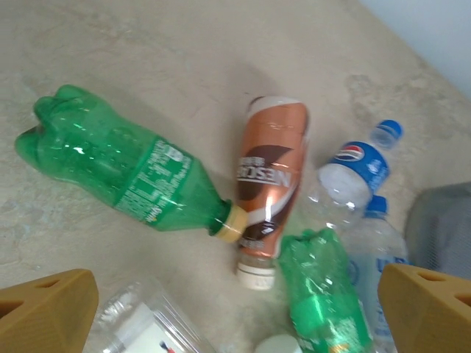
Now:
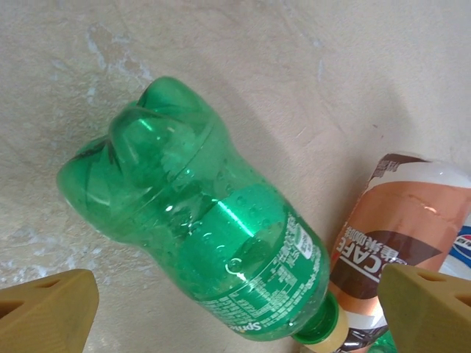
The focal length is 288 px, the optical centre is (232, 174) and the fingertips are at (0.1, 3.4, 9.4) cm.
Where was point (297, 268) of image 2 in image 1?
[169, 165]
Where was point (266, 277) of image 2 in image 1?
[146, 171]
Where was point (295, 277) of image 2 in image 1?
[168, 170]
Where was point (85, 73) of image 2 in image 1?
[26, 104]
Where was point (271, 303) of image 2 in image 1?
[157, 188]
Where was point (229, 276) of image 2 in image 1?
[124, 176]
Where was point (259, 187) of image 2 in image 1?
[133, 128]
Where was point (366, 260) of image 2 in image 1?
[247, 172]
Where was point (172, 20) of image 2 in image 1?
[74, 62]
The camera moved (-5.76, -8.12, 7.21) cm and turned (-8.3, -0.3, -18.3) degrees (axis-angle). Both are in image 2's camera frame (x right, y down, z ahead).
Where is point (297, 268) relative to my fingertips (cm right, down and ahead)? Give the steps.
Same point in image 1: (169, 165)
Lens distortion: small
Corrected for the turn = (169, 165) rotated by (8.3, 0.3, 18.3) degrees = (182, 104)
Parallax in y = 104 - 268 = -164 px
Pixels from centre = 104 - 174 = -70 px
Depth = (focal length · move down - pixels from centre · move ahead) / parallax = (288 · (-8.12) - (-70) · 7.21) / (-164) = (-2338.56 - (-504.7)) / (-164) = -1833.86 / (-164) = 11.2 cm
Right of the camera = (x - centre x) · depth / focal length = (297 - 232) · 11.2 / 288 = 2.5 cm
Down from the camera = (y - centre y) · depth / focal length = (268 - 174) · 11.2 / 288 = 3.7 cm
Offset = (right, down, depth) - fingertips = (2.5, 3.7, 11.2) - (0.1, 3.4, 9.4) = (2.4, 0.3, 1.8) cm
Would the fingertips close on that exact spot? no
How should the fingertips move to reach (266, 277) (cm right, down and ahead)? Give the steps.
Same point in image 1: (146, 171)
Lens distortion: small
Corrected for the turn = (146, 171) rotated by (8.3, 0.3, 18.3) degrees = (158, 102)
Parallax in y = 102 - 277 = -175 px
Pixels from centre = 102 - 174 = -72 px
Depth = (focal length · move down - pixels from centre · move ahead) / parallax = (288 · (-8.12) - (-72) · 7.21) / (-175) = (-2338.56 - (-519.12)) / (-175) = -1819.44 / (-175) = 10.4 cm
Right of the camera = (x - centre x) · depth / focal length = (266 - 232) · 10.4 / 288 = 1.2 cm
Down from the camera = (y - centre y) · depth / focal length = (277 - 174) · 10.4 / 288 = 3.7 cm
Offset = (right, down, depth) - fingertips = (1.2, 3.7, 10.4) - (0.1, 3.4, 9.4) = (1.1, 0.3, 1.0) cm
Would the fingertips close on that exact spot? maybe
